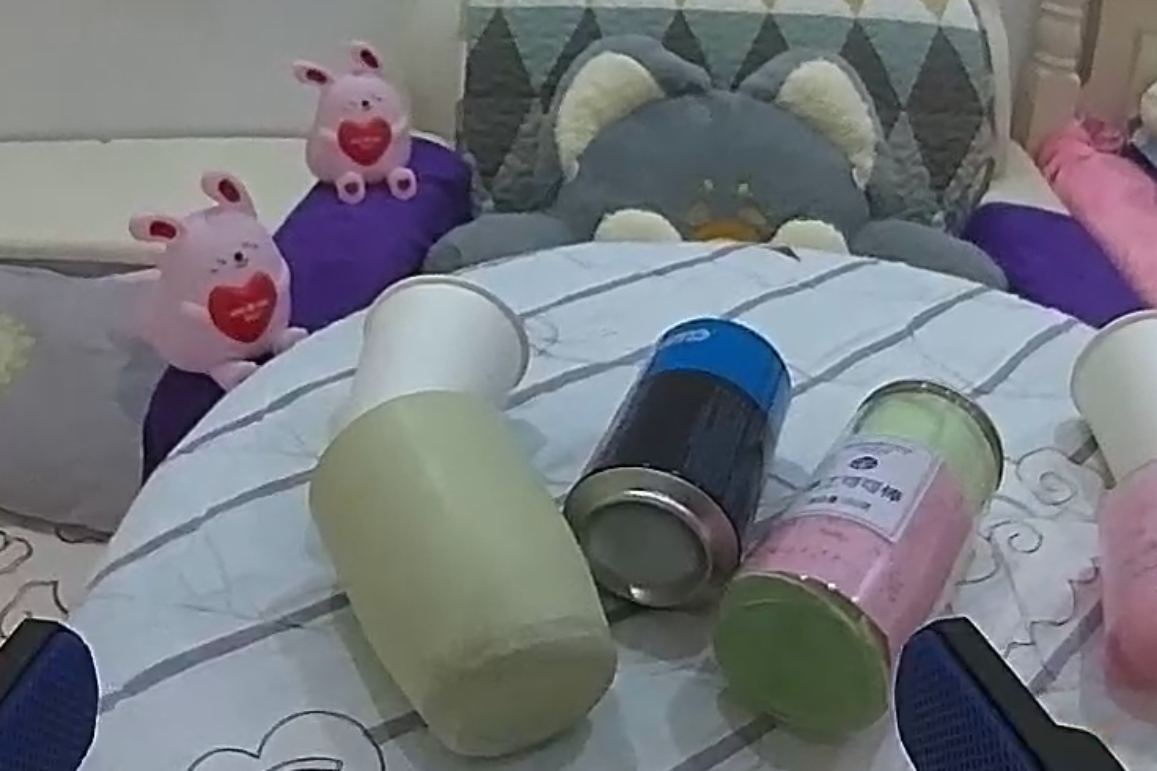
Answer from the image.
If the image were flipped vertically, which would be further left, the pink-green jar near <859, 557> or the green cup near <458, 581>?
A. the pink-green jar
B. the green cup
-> B.
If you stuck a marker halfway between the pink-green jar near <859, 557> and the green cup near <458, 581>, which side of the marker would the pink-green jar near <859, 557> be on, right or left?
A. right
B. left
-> A.
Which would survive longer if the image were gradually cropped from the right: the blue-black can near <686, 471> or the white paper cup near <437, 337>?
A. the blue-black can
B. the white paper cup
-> B.
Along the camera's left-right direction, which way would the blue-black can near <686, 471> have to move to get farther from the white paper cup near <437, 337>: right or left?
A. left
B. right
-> B.
